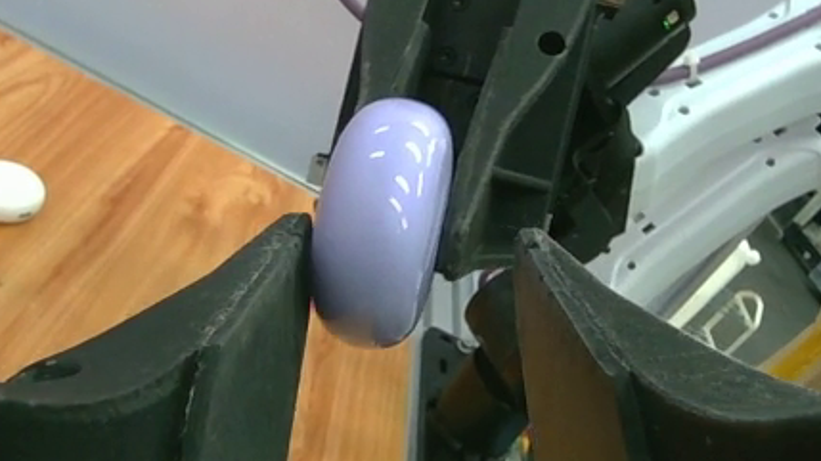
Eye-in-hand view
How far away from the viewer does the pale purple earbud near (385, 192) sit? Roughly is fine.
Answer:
5 in
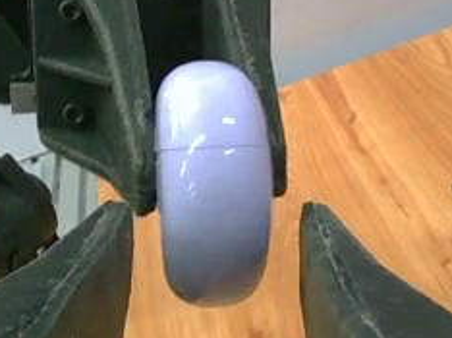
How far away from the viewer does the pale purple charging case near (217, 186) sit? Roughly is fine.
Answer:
5 in
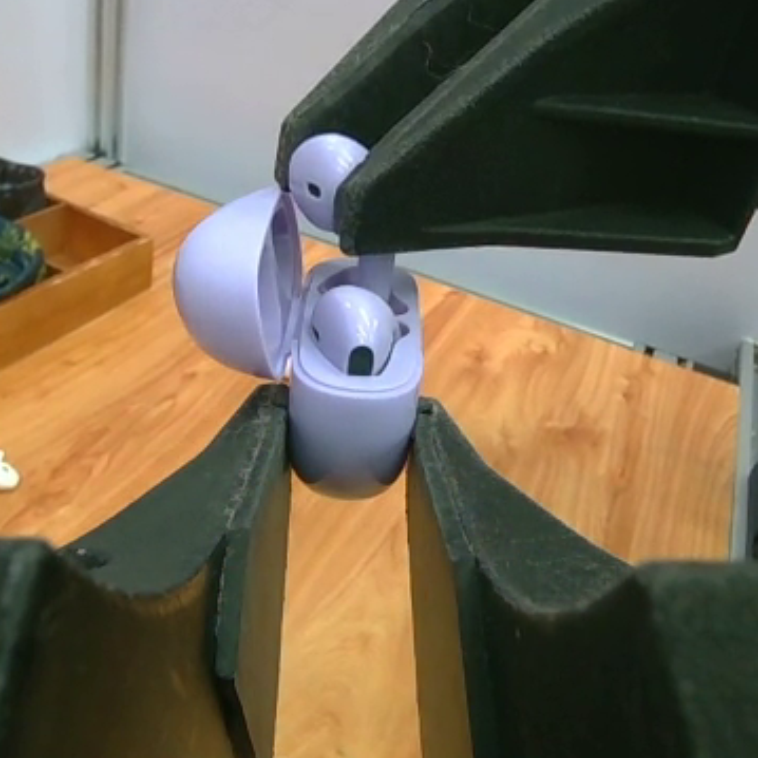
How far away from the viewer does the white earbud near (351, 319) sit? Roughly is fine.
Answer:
5 in
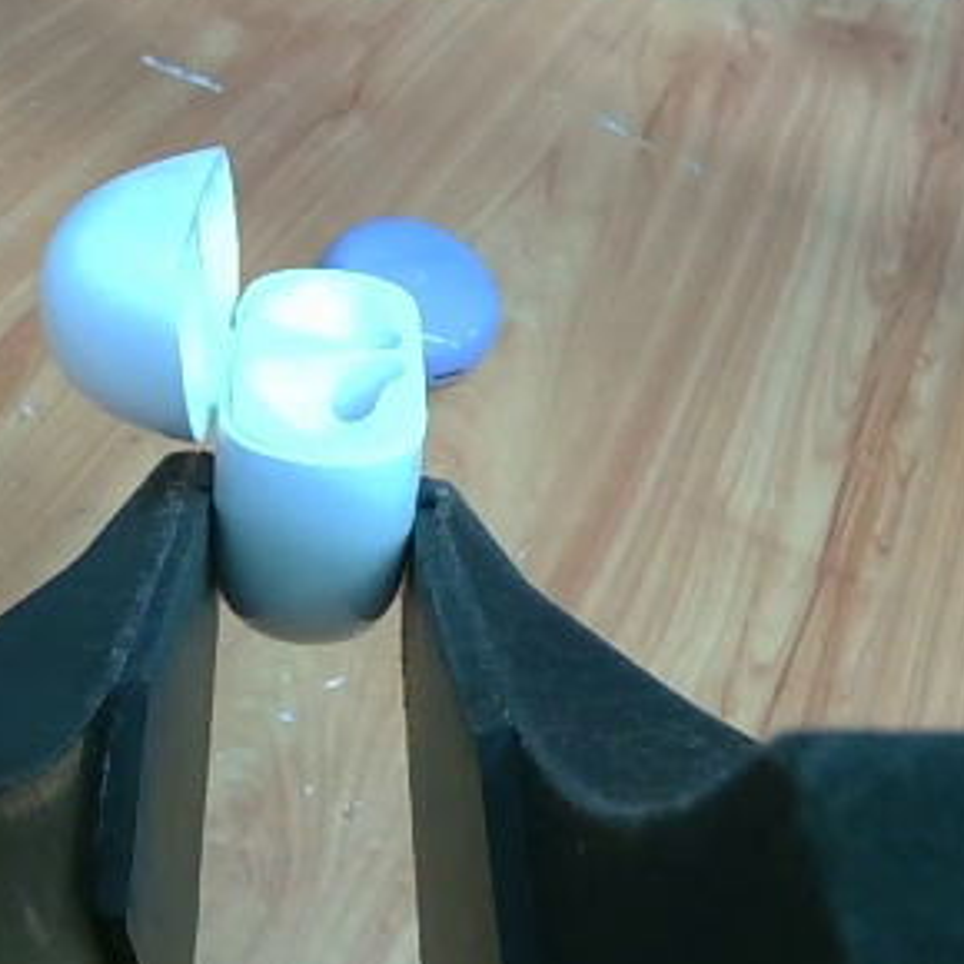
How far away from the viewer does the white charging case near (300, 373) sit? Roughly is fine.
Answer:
5 in
